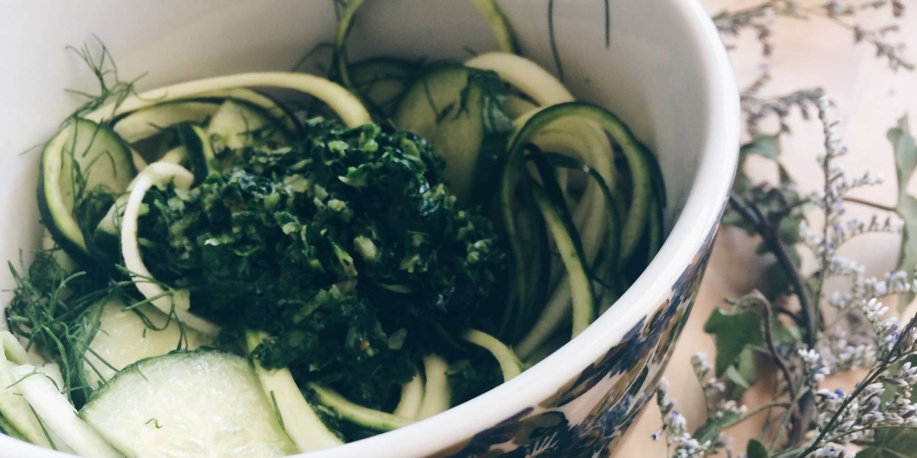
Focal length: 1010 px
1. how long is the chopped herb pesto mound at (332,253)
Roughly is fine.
approx. 0.08 metres
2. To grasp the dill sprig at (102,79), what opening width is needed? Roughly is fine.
approx. 0.02 metres
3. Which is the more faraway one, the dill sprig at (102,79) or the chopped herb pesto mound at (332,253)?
the dill sprig
